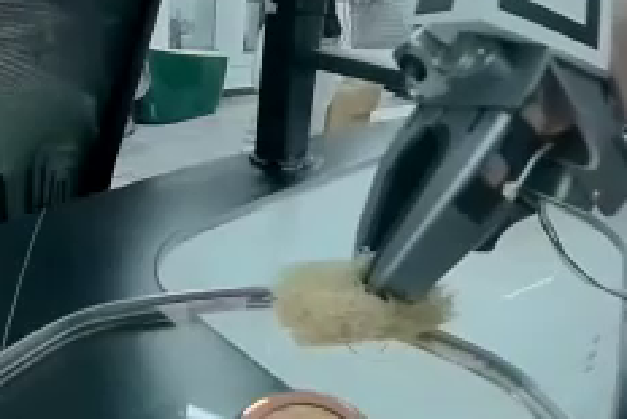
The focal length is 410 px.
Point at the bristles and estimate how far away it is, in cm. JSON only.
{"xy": [349, 304], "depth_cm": 18.3}
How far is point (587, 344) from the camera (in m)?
0.237
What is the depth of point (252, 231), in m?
0.314
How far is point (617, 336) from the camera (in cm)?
24.5
